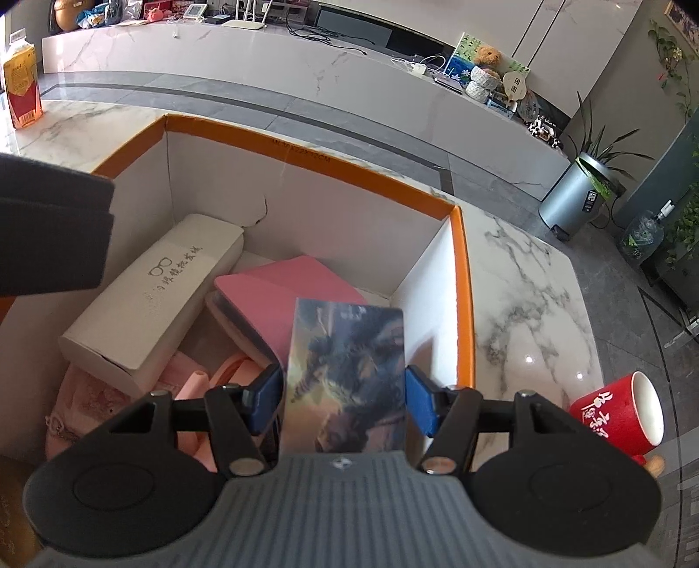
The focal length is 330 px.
nearest pick (pixel 570,165, pixel 435,348):
pixel 435,348
camera-to-pixel 391,126 distance:
1.39 metres
pixel 545,73 observed depth:
1.14 metres
pixel 583,191 depth (from camera):
1.14 metres
depth reading for pixel 314,117:
1.25 metres
pixel 473,193 camera depth:
1.27 metres
